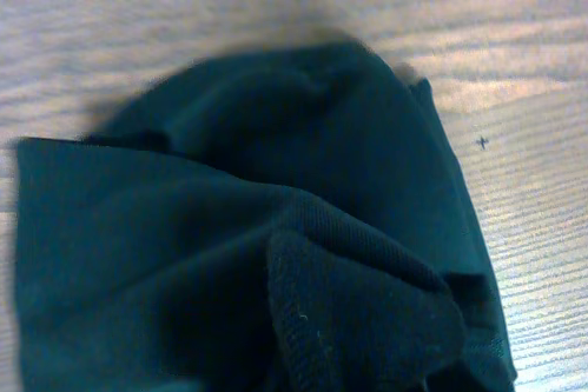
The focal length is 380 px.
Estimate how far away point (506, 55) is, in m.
0.199
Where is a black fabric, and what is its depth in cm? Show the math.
Pixel: (242, 178)
Endpoints: (16, 234), (480, 232)
Apparent span = √((480 - 16)² + (234 - 232)²) = 464 px
Physical span ≈ 22.3 cm
Distance from the camera = focal length × physical span / apparent span = 380 × 22.3 / 464 = 18.3 cm
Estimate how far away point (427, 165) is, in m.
0.182
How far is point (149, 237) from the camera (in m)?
0.177
